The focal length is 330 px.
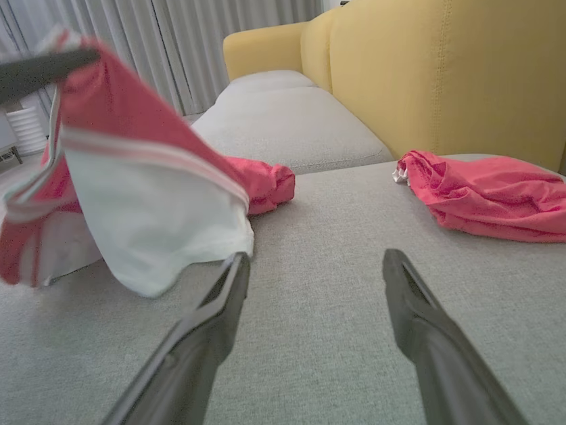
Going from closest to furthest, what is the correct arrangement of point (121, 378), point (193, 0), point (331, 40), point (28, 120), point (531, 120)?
point (121, 378) < point (531, 120) < point (331, 40) < point (28, 120) < point (193, 0)

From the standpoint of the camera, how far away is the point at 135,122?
26.1 centimetres

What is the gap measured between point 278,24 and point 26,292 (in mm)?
3704

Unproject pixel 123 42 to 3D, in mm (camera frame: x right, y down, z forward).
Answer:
(-1555, -1656, 3467)

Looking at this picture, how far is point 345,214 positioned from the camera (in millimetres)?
346

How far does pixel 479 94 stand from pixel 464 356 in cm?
64.7

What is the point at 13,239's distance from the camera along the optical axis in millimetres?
268

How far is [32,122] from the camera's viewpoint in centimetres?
301.5

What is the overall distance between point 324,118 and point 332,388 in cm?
80.4

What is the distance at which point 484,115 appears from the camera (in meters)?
0.59

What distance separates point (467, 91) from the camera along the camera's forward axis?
577 mm

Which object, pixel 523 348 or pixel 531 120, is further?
pixel 531 120

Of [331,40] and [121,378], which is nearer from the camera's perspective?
[121,378]

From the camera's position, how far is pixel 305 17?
342.6 cm

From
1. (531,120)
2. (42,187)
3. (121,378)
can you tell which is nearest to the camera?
(121,378)

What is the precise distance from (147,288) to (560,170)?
0.82m

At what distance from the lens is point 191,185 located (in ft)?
0.94

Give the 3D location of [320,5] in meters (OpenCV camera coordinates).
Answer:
(0.376, -2.030, 3.348)

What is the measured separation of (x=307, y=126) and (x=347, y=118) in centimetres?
14.8

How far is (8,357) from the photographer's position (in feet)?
0.79

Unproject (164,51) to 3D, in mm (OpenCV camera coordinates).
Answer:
(-1171, -1605, 3512)

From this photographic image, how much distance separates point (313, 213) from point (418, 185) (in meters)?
0.11

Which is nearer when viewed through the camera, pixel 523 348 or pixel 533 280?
pixel 523 348
